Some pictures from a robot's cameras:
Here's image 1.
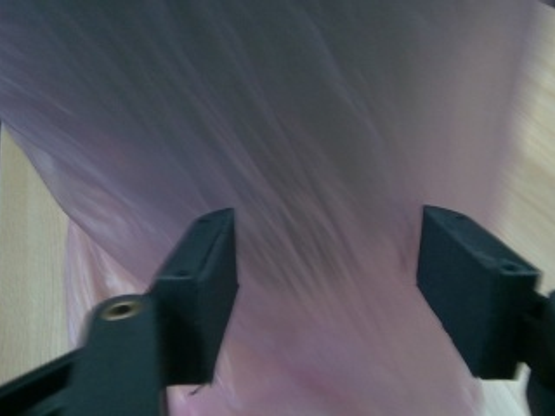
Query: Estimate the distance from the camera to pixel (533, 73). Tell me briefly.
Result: From the lens, pixel (533, 73) is about 0.344 m away.
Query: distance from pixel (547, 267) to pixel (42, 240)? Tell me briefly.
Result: distance from pixel (547, 267) to pixel (42, 240) is roughly 0.320 m
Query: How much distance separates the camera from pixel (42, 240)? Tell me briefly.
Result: Pixel (42, 240) lies at roughly 0.261 m from the camera.
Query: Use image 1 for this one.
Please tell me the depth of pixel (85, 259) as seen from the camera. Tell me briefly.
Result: The camera is separated from pixel (85, 259) by 0.247 m.
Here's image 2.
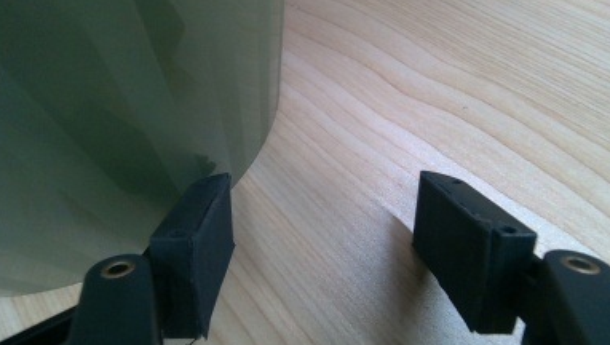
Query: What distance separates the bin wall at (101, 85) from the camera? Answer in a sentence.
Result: The bin wall at (101, 85) lies at roughly 0.058 m from the camera.
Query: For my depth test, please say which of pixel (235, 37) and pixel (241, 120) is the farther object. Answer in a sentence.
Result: From the camera's viewpoint, the farther of pixel (235, 37) and pixel (241, 120) is pixel (241, 120).
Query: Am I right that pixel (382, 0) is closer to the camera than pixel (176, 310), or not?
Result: no
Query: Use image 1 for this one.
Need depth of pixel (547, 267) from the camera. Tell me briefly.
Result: The camera sees pixel (547, 267) at a depth of 0.211 m.
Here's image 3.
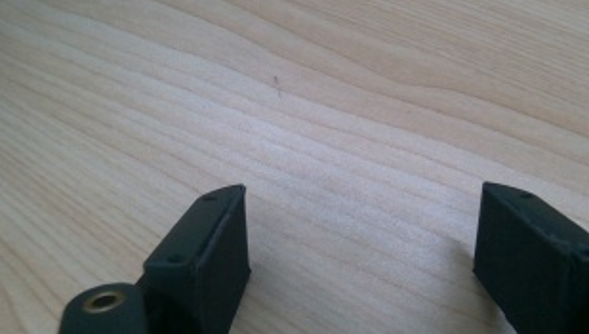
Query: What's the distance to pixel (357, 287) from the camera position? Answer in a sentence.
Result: From where the picture was taken, pixel (357, 287) is about 0.102 m away.
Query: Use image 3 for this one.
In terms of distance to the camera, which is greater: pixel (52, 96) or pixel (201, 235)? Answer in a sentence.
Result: Of pixel (52, 96) and pixel (201, 235), the camera is farther from pixel (52, 96).
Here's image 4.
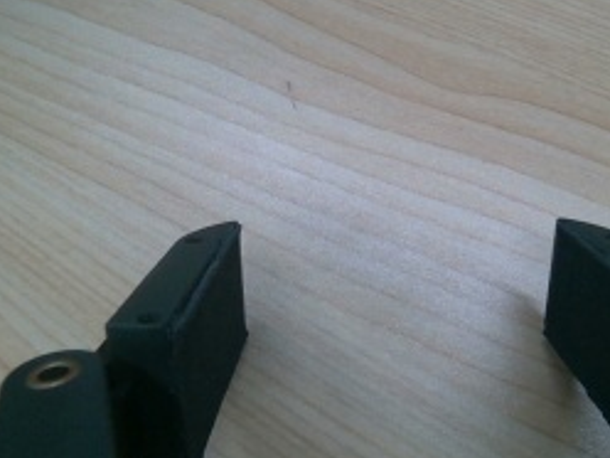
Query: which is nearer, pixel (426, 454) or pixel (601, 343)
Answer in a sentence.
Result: Measured from the camera, the closer of pixel (426, 454) and pixel (601, 343) is pixel (601, 343).
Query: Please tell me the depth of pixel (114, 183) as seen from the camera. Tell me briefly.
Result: The range from the camera to pixel (114, 183) is 0.129 m.
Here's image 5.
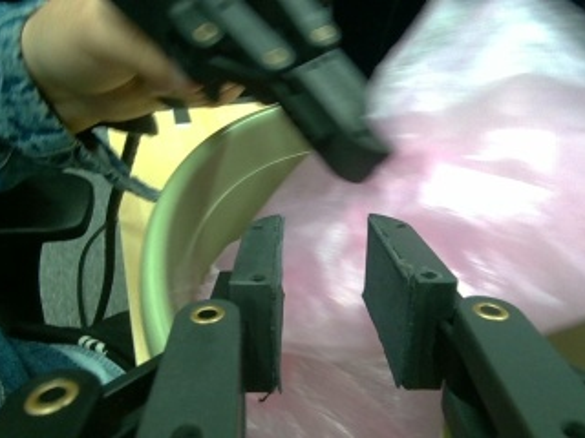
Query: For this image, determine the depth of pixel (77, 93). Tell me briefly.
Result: The depth of pixel (77, 93) is 0.220 m.
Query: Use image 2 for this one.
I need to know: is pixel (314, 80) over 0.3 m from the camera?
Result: no
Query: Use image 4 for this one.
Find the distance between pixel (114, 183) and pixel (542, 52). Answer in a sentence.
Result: The vector from pixel (114, 183) to pixel (542, 52) has a length of 0.116 m.
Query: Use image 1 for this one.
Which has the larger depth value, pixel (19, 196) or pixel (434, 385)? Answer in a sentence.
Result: As for pixel (19, 196) and pixel (434, 385), the farther away is pixel (19, 196).
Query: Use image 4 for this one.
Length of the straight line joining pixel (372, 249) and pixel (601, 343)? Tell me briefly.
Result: Between pixel (372, 249) and pixel (601, 343), the distance is 0.052 m.
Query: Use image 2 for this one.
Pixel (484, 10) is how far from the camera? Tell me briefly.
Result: Pixel (484, 10) has a depth from the camera of 0.169 m.
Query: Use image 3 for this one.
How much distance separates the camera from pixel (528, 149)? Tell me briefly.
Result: The z-distance from the camera to pixel (528, 149) is 0.120 m.
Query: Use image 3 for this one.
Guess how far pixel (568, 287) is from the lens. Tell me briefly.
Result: The image puts pixel (568, 287) at a depth of 0.059 m.
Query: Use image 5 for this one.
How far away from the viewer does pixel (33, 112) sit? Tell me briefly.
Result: Pixel (33, 112) lies at roughly 0.237 m from the camera.
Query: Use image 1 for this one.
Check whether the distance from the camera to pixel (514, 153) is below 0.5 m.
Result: yes
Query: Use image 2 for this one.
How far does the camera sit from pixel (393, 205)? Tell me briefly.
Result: The depth of pixel (393, 205) is 0.114 m.
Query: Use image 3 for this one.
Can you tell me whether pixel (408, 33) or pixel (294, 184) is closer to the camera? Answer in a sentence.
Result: In the depth comparison of pixel (408, 33) and pixel (294, 184), the closer one is pixel (294, 184).
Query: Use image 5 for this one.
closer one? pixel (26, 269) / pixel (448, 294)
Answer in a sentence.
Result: The nearer to the camera, of pixel (26, 269) and pixel (448, 294), is pixel (448, 294).
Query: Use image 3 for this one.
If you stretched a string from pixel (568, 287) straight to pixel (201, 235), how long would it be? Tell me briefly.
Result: Between pixel (568, 287) and pixel (201, 235), the distance is 0.059 m.
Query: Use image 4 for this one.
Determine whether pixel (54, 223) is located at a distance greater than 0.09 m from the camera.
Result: yes
